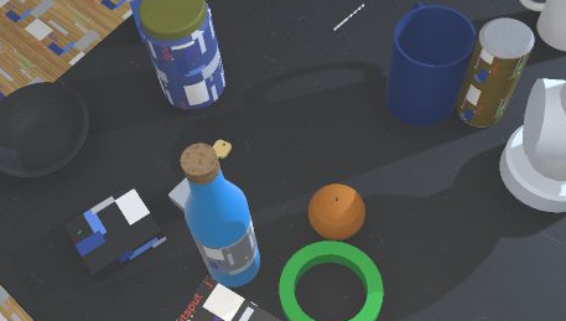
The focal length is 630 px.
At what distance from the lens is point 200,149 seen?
0.51 meters

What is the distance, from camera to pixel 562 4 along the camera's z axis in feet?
2.54

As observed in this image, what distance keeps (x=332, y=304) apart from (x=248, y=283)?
0.09 metres

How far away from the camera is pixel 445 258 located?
2.283 ft

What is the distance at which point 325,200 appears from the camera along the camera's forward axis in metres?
0.68

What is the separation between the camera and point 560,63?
81.4 cm

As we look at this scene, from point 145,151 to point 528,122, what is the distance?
1.436 ft

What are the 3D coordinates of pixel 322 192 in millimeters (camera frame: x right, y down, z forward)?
(42, 35, 685)

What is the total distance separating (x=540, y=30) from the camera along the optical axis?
2.731 feet

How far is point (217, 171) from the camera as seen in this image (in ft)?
1.68

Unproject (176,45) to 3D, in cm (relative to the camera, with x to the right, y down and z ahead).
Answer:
(-11.9, -12.8, 69.9)

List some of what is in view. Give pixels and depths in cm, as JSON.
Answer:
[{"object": "jar", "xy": [182, 45], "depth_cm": 70.0}]

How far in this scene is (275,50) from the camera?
0.85 m
